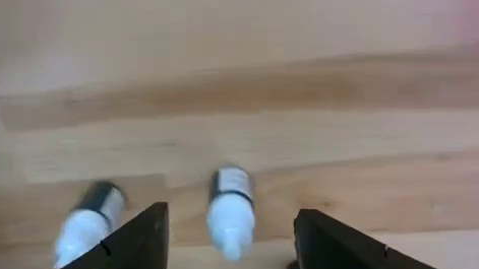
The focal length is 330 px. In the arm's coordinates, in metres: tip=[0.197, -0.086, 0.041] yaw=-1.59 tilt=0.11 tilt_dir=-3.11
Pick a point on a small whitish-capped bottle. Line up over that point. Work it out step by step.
Small whitish-capped bottle: pixel (231, 211)
Going straight down, the gripper lands at: (230, 181)
Offset right in the picture ≈ -0.001 m
Offset up in the picture ≈ -0.006 m
Picture right, in the arm's axes = (cos(yaw), sin(yaw)) = (cos(-1.59), sin(-1.59)) = (-0.019, -1.000)
Picture up, in the arm's axes = (-sin(yaw), cos(yaw)) = (1.000, -0.019)
Move = offset right × picture right + offset up × picture up = -0.001 × (-0.019, -1.000) + (-0.006) × (1.000, -0.019) = (-0.006, 0.001) m
Goal = tip + move = (0.197, -0.086) + (-0.006, 0.001) = (0.191, -0.085) m
Distance to move = √((-0.006)² + 0.001²) = 0.006 m
Lined up before the move (within 0.02 m)? 0.006 < 0.02, so yes
